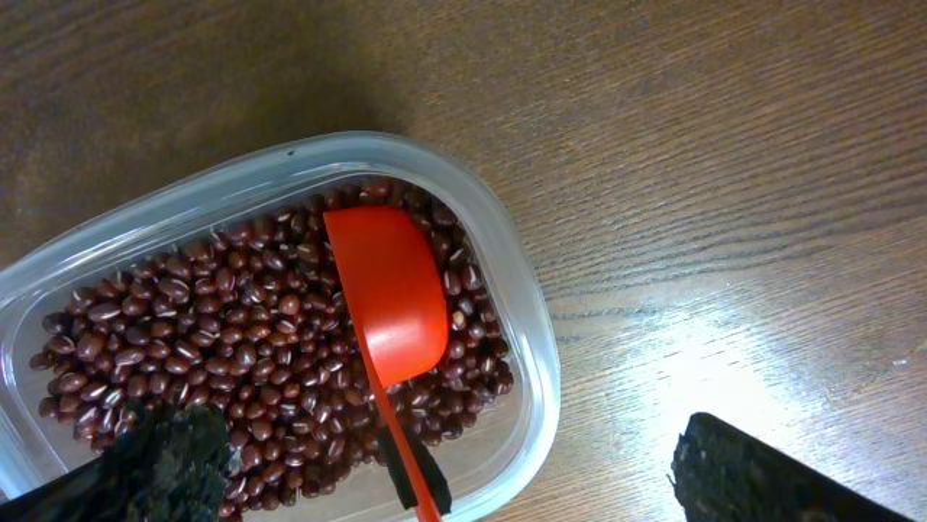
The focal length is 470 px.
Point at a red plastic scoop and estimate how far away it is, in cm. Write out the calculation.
Pixel: (394, 296)
Endpoints: (366, 370), (443, 349)
Apparent span = √((443 - 366)² + (370 - 349)²) = 80 px
Actual span ≈ 2.5 cm
Distance from the camera = focal length × actual span / apparent span = 470 × 2.5 / 80 = 14.7 cm
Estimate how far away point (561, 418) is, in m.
0.21
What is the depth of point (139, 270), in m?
0.14
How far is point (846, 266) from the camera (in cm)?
19.8
